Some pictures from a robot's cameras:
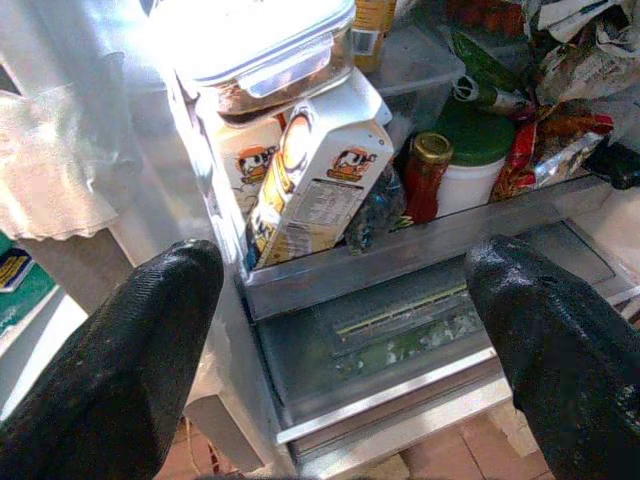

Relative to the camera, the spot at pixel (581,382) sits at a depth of 0.063 m.
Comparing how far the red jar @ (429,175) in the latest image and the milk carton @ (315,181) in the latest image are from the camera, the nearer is the milk carton.
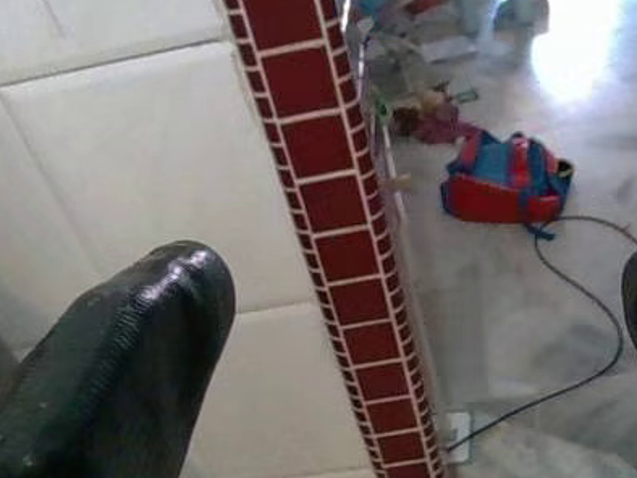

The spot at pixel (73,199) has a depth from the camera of 0.507 m.
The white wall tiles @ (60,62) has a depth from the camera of 0.448 m.
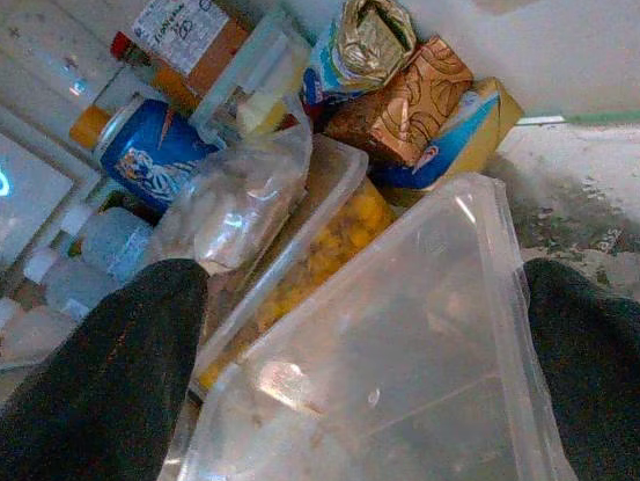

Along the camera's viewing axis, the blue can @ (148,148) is 0.339 m out.
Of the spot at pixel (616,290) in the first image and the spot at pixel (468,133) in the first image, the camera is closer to the spot at pixel (468,133) in the first image.
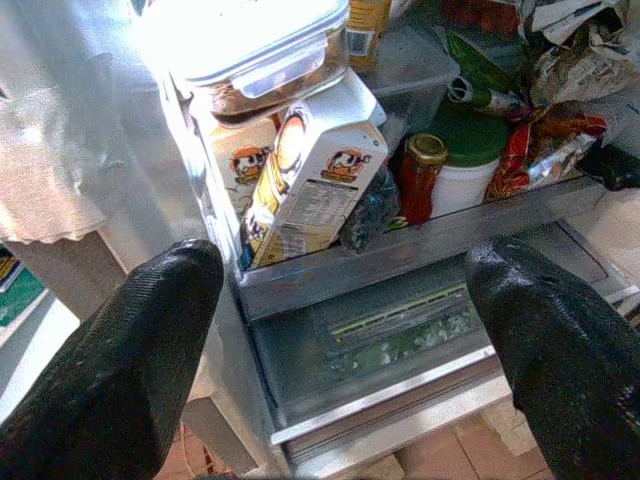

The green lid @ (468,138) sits 0.410 m from the camera.
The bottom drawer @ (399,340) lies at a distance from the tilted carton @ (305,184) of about 0.244 m.
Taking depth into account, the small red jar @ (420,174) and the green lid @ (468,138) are 0.069 m apart.
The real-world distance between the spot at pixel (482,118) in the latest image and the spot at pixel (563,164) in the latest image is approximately 0.103 m.
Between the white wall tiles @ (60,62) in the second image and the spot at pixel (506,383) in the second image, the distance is 0.793 m.
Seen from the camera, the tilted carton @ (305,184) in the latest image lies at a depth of 0.333 m.
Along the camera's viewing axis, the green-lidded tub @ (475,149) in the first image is 0.404 m out.
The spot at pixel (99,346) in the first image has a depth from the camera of 0.061 m.
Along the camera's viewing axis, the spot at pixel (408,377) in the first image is 0.451 m out.
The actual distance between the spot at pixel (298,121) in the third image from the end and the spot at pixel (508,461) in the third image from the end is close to 0.651 m.
